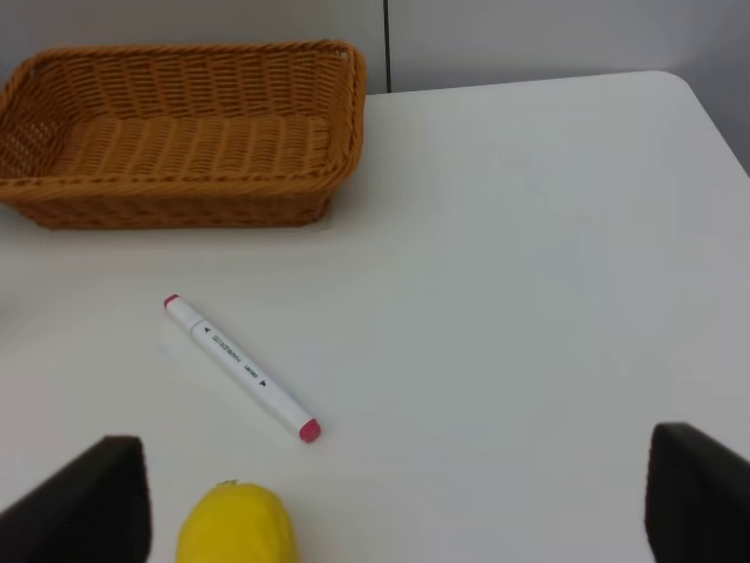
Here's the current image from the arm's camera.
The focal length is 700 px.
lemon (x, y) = x=237, y=526
